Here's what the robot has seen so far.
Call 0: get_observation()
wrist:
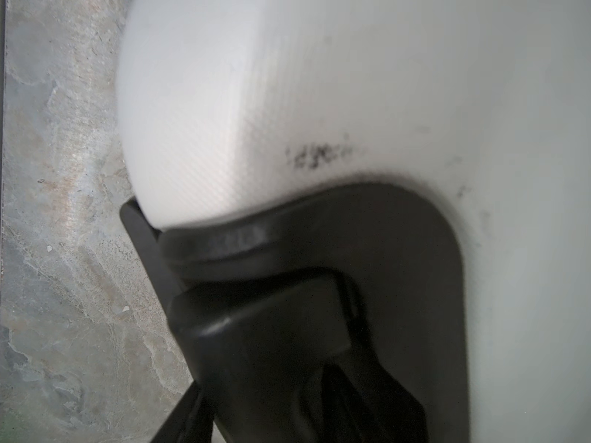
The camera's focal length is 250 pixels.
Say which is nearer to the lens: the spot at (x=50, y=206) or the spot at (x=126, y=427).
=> The spot at (x=50, y=206)
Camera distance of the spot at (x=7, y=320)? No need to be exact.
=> 20 centimetres
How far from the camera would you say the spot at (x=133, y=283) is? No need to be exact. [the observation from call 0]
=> 23 centimetres
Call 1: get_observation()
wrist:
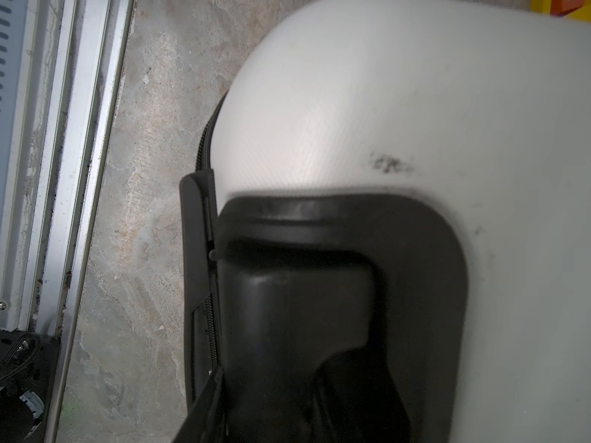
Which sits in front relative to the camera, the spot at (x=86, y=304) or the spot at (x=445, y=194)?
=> The spot at (x=445, y=194)
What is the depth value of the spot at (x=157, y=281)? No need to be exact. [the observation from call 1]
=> 30 centimetres
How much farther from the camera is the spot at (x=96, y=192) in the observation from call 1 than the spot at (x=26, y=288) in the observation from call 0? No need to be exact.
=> 7 centimetres
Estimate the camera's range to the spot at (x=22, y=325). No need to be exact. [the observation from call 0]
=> 20 centimetres
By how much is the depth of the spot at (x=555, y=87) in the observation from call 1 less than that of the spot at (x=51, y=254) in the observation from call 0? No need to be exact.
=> 13 centimetres
